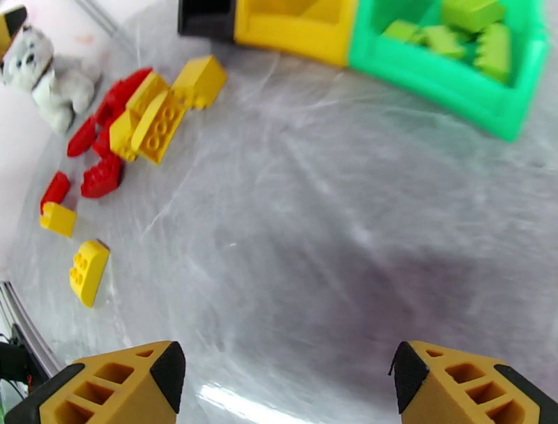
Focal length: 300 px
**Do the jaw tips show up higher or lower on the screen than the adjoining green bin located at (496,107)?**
lower

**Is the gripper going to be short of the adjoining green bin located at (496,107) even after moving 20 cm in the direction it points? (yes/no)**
no

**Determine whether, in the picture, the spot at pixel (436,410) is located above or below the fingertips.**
below

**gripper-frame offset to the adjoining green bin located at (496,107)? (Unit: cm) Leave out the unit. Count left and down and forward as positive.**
-11.5, -8.2, 7.7

